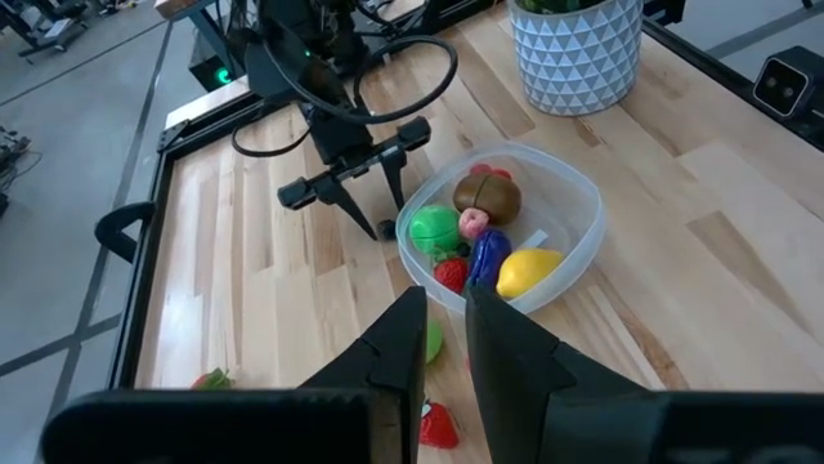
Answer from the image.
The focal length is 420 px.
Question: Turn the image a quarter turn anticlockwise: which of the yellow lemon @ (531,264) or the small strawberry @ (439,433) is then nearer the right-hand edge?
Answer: The small strawberry.

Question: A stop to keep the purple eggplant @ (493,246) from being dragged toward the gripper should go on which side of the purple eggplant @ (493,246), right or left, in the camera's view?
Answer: Left.

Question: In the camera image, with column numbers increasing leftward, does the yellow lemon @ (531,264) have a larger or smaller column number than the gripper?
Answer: Smaller.

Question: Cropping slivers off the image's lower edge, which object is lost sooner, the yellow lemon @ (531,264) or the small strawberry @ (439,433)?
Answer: The small strawberry.

